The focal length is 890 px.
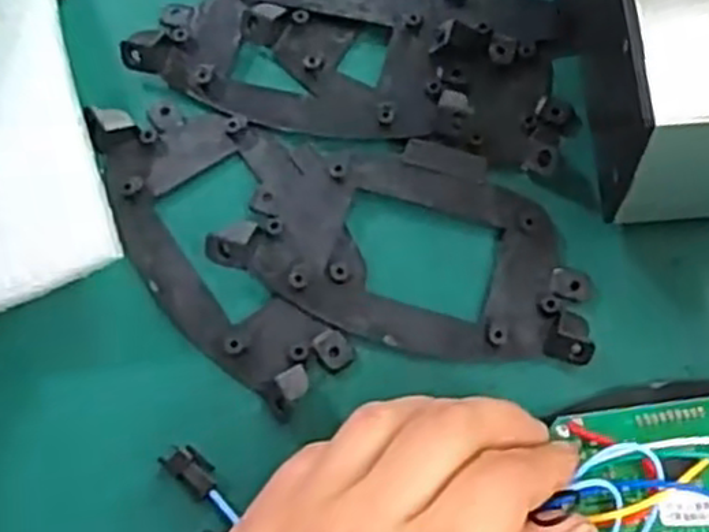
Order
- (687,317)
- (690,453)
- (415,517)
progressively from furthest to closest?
(687,317) → (690,453) → (415,517)

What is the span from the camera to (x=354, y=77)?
330mm

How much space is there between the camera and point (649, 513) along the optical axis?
0.856 ft

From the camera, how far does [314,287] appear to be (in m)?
0.304

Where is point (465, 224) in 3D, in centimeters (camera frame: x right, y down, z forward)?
(3.9, -1.4, 30.6)

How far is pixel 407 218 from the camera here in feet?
1.012

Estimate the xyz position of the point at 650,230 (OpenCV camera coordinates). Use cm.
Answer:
(10.3, -1.2, 29.8)

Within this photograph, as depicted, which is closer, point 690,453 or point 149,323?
point 690,453

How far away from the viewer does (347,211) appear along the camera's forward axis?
0.311 m

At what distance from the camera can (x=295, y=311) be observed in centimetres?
30.2

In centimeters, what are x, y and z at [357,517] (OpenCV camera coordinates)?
(0.2, 6.1, 22.6)

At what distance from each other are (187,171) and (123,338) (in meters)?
0.062

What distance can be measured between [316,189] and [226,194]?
3.3 centimetres

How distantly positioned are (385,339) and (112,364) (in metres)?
0.087

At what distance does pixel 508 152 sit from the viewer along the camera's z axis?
12.26 inches

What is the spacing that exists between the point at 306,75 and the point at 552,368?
141 millimetres

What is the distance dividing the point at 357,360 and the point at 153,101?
122 millimetres

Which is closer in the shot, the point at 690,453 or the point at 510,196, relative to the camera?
the point at 690,453

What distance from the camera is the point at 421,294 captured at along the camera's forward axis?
29.9 centimetres

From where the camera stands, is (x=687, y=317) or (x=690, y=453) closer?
(x=690, y=453)

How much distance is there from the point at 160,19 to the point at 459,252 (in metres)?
0.144

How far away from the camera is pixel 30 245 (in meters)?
0.302

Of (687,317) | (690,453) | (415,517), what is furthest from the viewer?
(687,317)
